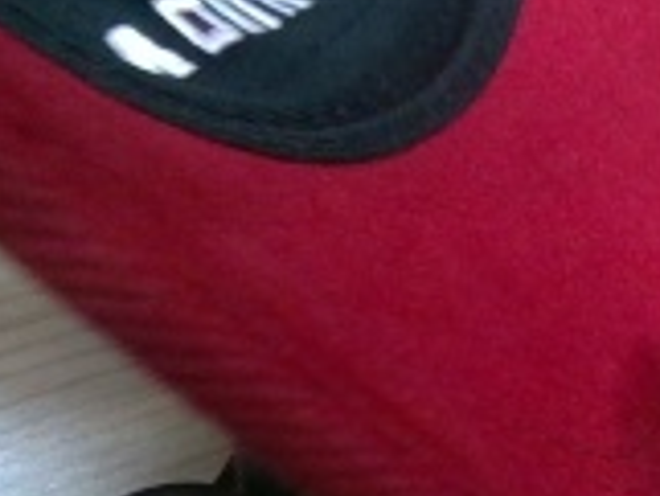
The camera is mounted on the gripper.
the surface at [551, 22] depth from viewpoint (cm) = 15.2
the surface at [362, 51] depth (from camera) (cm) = 13.5
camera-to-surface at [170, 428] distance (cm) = 12.9
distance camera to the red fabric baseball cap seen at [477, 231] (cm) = 11.8
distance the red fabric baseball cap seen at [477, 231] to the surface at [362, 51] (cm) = 3.5
